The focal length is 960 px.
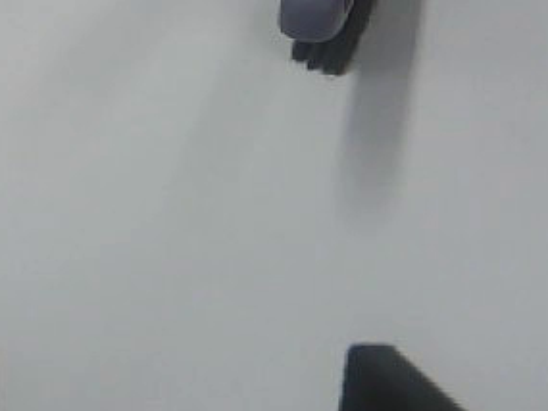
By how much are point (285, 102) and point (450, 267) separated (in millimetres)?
136

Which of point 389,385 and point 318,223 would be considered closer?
point 389,385

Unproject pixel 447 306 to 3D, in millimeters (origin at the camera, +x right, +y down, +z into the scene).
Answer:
(78, 46, 458)

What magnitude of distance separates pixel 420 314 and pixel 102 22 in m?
0.27

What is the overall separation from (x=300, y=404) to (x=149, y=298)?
0.08 meters

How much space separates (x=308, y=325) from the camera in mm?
442

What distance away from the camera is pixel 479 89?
22.32 inches

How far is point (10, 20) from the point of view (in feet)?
1.88

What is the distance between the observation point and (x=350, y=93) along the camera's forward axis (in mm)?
555

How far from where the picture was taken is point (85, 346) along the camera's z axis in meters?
0.42

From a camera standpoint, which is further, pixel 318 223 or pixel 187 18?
pixel 187 18

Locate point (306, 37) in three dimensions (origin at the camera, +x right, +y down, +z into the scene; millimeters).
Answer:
(14, -73, 416)

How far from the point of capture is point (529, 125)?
1.800ft

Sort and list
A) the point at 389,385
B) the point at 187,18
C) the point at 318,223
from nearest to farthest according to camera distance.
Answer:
the point at 389,385, the point at 318,223, the point at 187,18

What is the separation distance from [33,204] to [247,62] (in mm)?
163

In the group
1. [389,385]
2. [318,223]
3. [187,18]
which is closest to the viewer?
[389,385]

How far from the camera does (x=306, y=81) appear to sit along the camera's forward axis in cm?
55.8

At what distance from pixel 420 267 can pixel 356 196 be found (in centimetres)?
5.2

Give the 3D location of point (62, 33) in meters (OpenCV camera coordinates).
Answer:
(-0.127, -0.104, 0.568)

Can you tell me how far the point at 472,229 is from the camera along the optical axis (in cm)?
49.2

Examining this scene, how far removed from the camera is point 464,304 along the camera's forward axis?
460 millimetres
